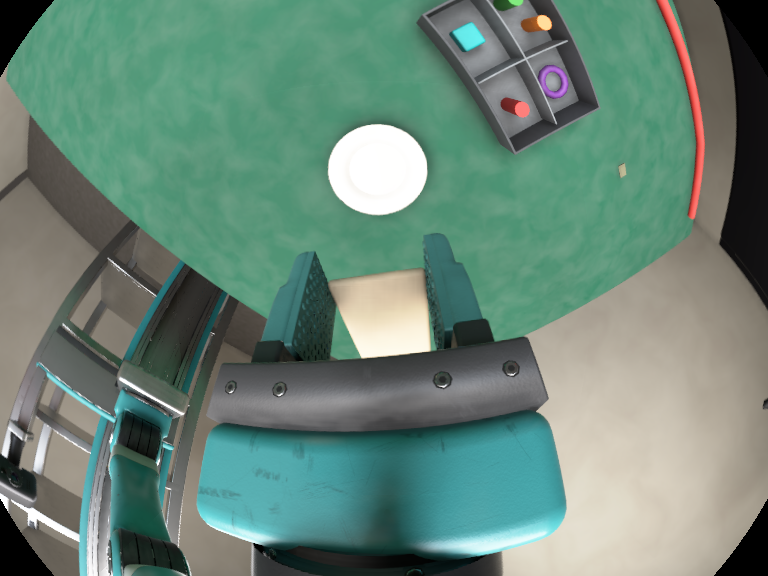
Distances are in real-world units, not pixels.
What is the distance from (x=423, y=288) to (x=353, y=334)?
56 millimetres

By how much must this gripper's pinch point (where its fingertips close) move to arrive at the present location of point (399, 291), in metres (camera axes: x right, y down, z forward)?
(0.012, 0.010, 0.003)

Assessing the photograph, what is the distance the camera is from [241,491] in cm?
4.4

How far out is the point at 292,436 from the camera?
5.5cm

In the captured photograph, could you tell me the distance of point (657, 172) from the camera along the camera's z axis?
25.5cm

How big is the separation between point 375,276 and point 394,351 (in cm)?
7.0

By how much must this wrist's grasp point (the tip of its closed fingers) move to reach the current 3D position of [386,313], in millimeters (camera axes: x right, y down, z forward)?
(6, 22, 16)

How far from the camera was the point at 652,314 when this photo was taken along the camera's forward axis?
1.12 m

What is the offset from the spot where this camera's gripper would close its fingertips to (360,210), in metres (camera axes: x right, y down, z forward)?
(-0.026, -0.093, 0.202)

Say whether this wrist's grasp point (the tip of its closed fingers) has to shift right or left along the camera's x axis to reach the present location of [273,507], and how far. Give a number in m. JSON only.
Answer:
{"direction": "left", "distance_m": 0.020}

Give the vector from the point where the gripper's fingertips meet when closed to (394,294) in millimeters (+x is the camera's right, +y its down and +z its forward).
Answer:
(10, 11, 5)

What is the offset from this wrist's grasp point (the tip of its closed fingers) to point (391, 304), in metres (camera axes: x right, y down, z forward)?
(0.008, 0.017, 0.011)

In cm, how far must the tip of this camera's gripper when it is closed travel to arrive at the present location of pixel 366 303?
1.9

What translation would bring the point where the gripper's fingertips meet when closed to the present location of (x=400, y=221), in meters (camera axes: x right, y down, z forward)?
(0.028, -0.085, 0.231)

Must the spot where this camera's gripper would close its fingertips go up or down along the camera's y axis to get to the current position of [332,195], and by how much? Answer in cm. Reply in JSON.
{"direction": "up", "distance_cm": 11.5}

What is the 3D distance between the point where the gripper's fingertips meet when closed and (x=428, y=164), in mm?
232

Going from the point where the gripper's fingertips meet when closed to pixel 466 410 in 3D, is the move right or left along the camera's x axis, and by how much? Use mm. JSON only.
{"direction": "right", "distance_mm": 23}

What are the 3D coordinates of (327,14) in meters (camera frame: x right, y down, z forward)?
(-0.059, -0.286, 0.164)

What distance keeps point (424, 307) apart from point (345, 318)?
45 millimetres

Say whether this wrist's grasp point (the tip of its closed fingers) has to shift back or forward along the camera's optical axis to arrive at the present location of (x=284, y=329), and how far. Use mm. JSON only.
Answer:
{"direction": "back", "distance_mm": 43}
